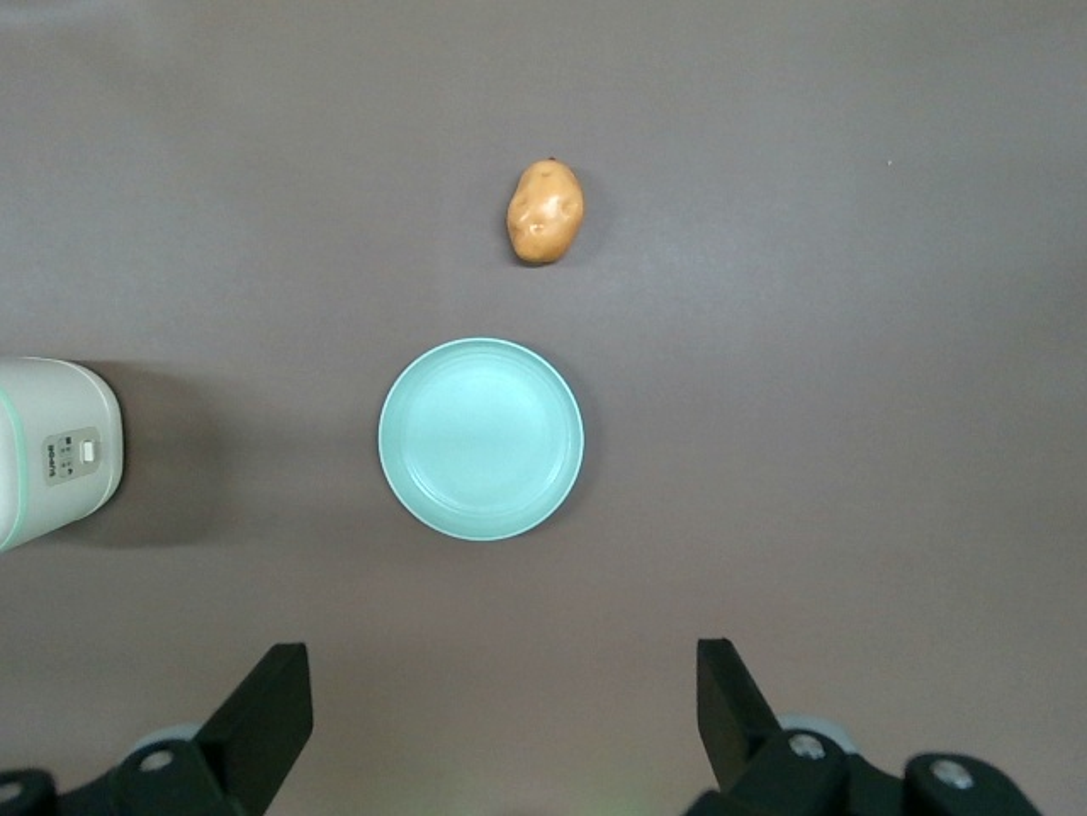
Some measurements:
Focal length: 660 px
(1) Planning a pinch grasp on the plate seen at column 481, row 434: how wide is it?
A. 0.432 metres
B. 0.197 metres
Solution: B
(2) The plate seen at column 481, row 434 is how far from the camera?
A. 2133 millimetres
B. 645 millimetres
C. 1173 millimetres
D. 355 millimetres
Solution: B
